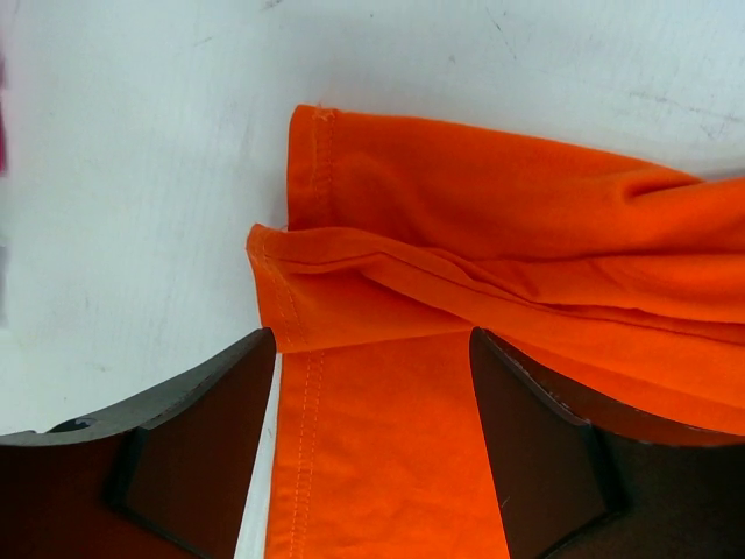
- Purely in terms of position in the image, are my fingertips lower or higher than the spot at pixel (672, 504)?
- higher
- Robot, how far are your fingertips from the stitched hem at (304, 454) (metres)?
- 0.093 metres
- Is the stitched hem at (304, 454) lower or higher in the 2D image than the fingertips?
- lower
